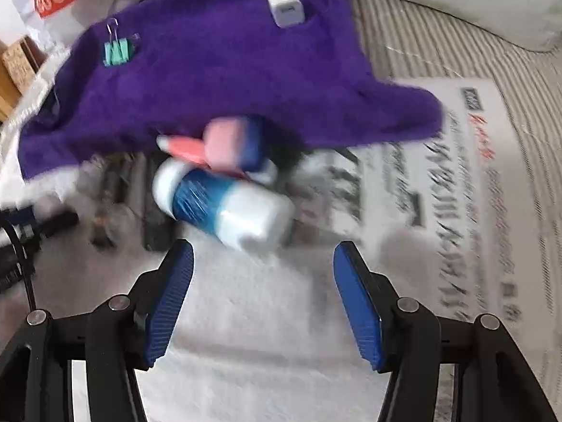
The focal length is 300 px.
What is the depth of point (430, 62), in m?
0.203
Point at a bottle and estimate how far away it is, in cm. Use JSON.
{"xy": [246, 215], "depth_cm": 14.1}
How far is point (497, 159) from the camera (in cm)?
14.6
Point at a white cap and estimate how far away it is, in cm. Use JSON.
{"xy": [171, 172], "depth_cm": 16.2}
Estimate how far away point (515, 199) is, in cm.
13.2
